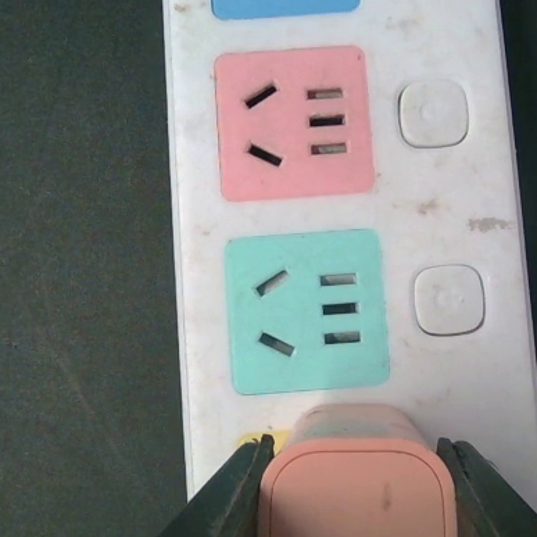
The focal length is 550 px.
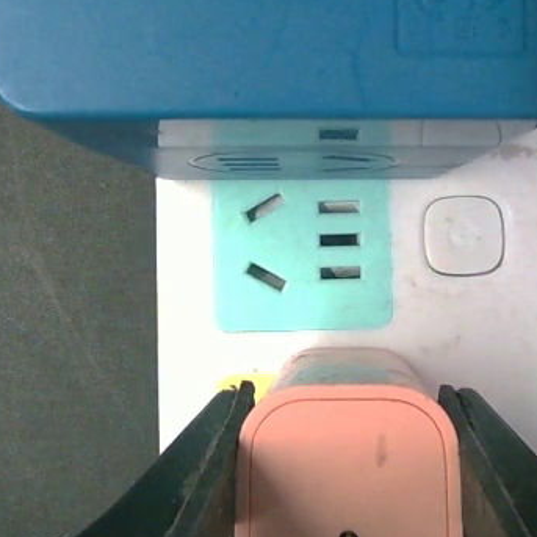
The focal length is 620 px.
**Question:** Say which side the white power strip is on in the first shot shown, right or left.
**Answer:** right

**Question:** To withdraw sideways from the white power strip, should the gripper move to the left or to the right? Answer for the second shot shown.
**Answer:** left

